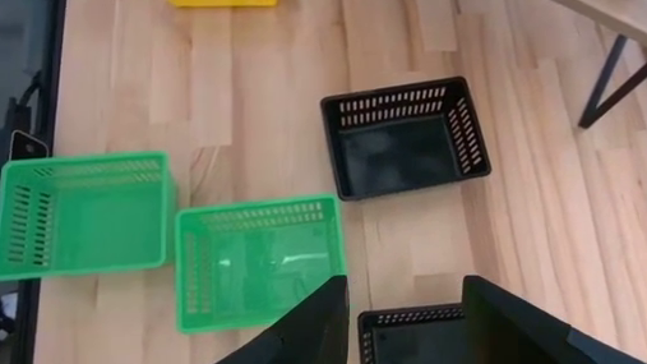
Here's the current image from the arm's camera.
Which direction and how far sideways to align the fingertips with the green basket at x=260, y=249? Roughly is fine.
Left 13 cm

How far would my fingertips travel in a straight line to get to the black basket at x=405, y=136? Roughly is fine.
38 cm

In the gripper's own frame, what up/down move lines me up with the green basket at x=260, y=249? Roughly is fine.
Down 13 cm

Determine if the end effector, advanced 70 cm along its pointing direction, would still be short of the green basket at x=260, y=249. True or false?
False

